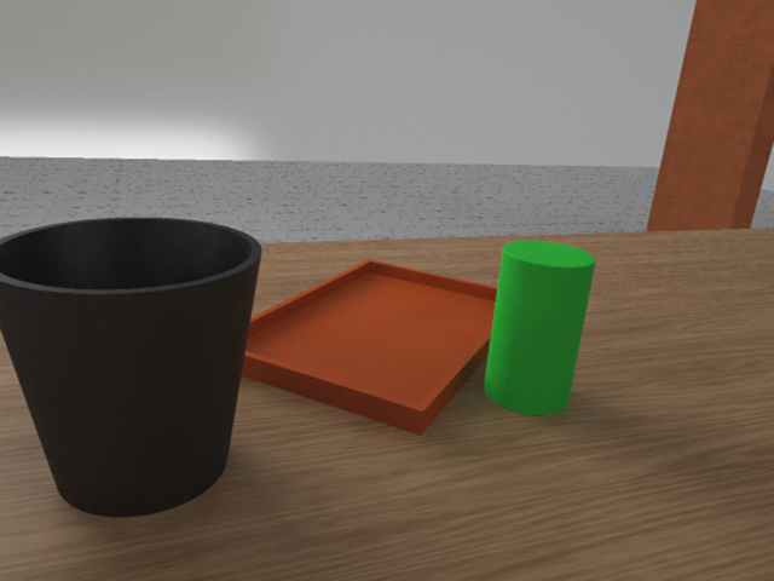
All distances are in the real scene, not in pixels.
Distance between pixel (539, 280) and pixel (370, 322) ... 5 inches
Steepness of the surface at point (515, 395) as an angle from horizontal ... 90 degrees
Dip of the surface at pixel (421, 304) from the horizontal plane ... 0 degrees
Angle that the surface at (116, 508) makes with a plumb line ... 9 degrees
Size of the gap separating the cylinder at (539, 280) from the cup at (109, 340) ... 4 inches
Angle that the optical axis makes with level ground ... 20 degrees
